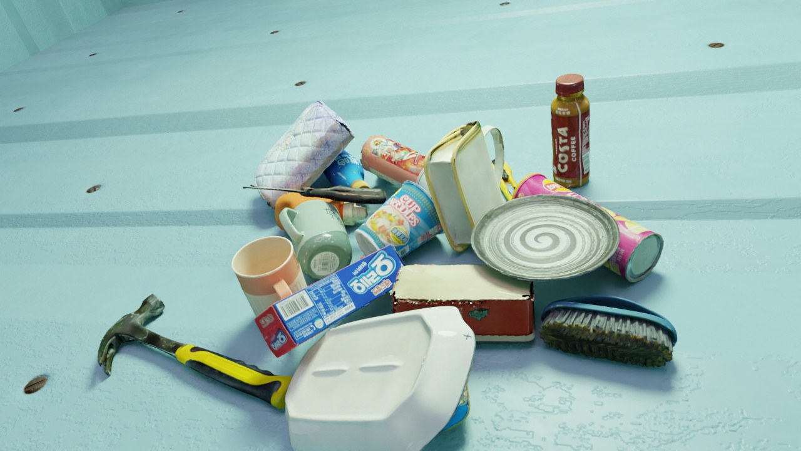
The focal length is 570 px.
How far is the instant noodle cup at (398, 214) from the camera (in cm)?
84.5
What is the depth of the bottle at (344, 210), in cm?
94.6
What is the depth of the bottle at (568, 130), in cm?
88.6
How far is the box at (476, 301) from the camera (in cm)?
69.9
